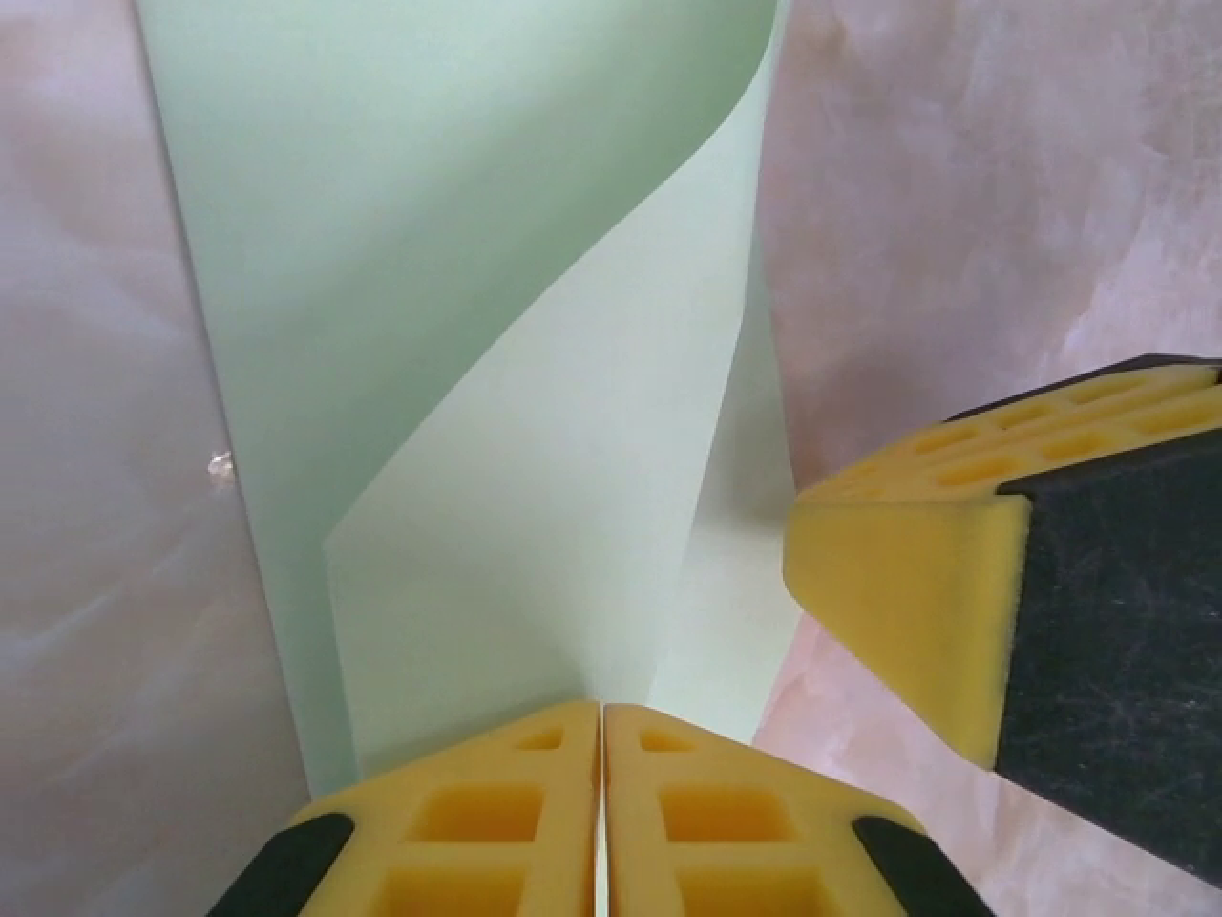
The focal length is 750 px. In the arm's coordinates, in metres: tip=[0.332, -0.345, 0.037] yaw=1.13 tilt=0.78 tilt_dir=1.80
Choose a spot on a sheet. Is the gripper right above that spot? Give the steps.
Sheet: pixel (499, 383)
Going straight down, the gripper lands at: (525, 701)
Offset right in the picture ≈ -0.004 m
Offset up in the picture ≈ 0.046 m
Picture right, in the arm's axes = (cos(yaw), sin(yaw)) = (cos(1.13), sin(1.13)) = (0.427, 0.904)
Picture up, in the arm's axes = (-sin(yaw), cos(yaw)) = (-0.904, 0.427)
Move = offset right · picture right + offset up · picture up = -0.004 · (0.427, 0.904) + 0.046 · (-0.904, 0.427) = (-0.043, 0.016) m
New position = tip + move = (0.332, -0.345) + (-0.043, 0.016) = (0.289, -0.329) m
Distance to move = √((-0.043)² + 0.016²) = 0.046 m
Lined up (within 0.02 m)? 0.046 ≥ 0.02, so no
